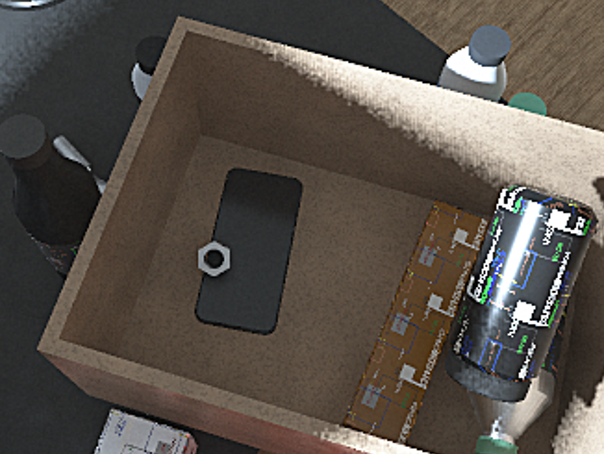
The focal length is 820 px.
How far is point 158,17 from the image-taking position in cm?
80.1

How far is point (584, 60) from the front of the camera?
1728mm

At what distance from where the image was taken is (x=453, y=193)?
2.351 feet

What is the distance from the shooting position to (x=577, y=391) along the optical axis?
0.646 metres

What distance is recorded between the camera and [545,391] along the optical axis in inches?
24.60

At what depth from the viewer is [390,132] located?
649mm

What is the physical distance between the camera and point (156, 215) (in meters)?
0.674

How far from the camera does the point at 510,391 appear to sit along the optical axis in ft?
1.766

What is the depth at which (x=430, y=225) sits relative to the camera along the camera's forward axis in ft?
2.267
